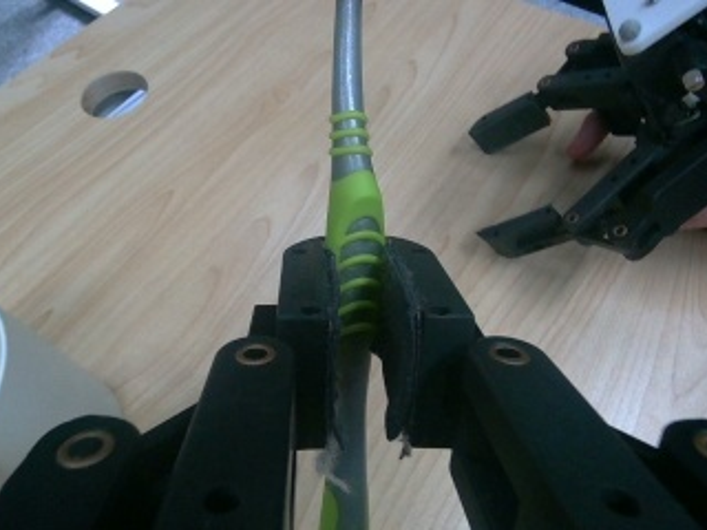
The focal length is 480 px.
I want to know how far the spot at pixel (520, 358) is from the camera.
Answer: 7.5 cm
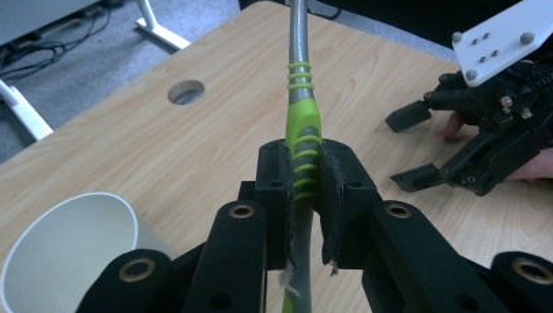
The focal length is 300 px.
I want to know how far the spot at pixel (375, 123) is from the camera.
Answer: 33.7 cm
